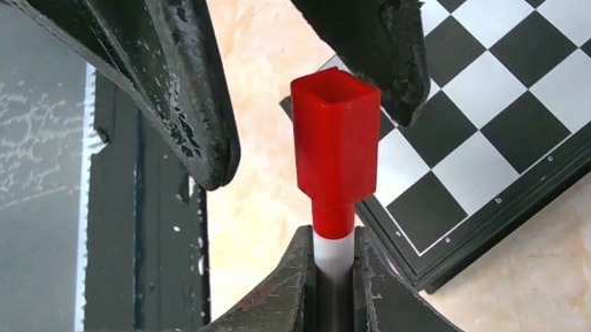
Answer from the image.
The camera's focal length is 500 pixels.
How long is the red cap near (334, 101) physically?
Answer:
around 34 millimeters
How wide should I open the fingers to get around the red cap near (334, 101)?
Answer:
around 16 millimeters
